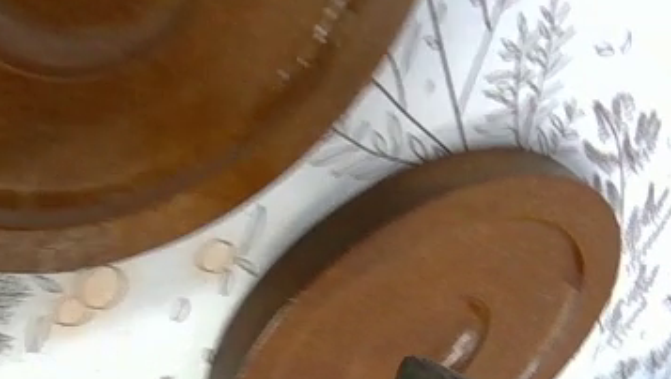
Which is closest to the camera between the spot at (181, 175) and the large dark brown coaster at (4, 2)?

the large dark brown coaster at (4, 2)

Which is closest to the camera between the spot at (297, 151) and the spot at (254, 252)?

the spot at (297, 151)

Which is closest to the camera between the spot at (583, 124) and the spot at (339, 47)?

the spot at (339, 47)

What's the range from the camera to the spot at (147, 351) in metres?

0.168 meters

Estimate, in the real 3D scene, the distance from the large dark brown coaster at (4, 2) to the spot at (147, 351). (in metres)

0.086 meters

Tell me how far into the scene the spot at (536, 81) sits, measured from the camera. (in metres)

0.181 meters

